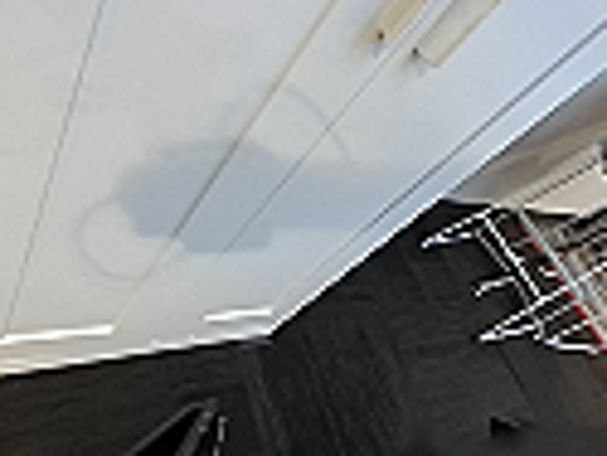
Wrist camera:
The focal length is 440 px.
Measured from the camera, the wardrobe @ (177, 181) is 53cm away.
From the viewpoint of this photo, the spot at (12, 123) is 37cm away.
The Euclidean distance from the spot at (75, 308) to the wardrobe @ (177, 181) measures 35cm.
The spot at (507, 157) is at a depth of 214cm.
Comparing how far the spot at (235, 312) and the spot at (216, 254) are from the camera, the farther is the spot at (235, 312).
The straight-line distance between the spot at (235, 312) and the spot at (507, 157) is 167cm.
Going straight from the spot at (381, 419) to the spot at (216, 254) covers 90cm.
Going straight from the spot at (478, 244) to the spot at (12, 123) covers 241cm.
